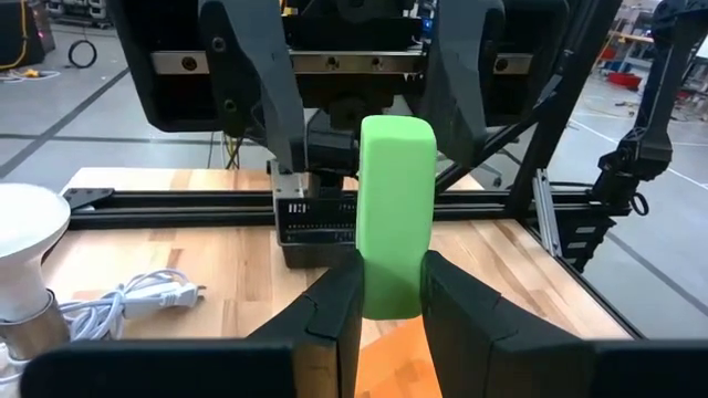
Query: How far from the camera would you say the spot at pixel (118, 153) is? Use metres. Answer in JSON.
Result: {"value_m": 2.32}
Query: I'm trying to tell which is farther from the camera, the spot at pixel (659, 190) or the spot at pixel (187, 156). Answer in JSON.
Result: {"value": "spot at pixel (659, 190)"}
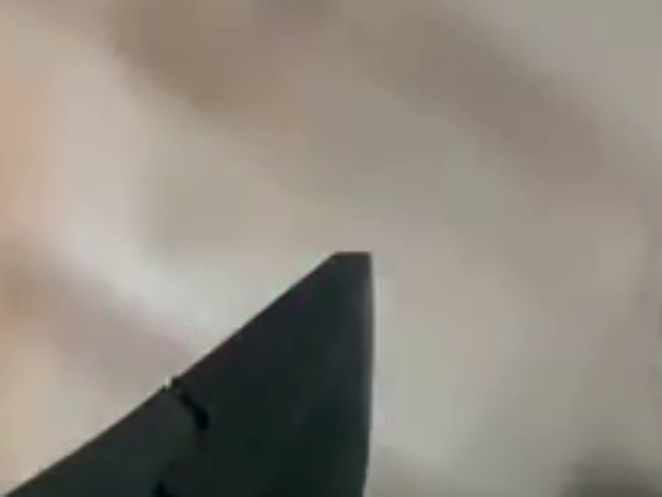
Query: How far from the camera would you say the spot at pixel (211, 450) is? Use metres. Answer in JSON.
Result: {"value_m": 0.07}
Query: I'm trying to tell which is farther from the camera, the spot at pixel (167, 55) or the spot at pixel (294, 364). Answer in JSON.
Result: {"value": "spot at pixel (167, 55)"}
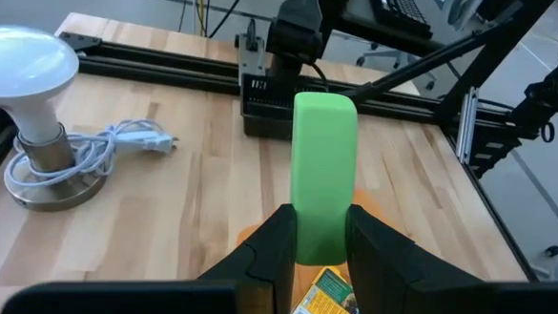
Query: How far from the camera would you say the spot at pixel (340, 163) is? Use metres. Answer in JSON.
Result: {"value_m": 0.10}
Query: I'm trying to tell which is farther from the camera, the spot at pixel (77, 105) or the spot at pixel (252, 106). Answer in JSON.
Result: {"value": "spot at pixel (252, 106)"}
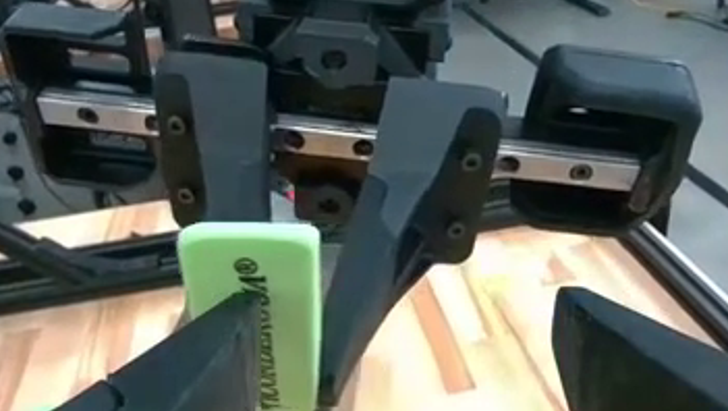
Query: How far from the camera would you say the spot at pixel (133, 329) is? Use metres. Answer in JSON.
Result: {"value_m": 0.59}
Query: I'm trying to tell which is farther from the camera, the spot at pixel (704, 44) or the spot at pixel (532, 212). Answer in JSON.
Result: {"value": "spot at pixel (704, 44)"}
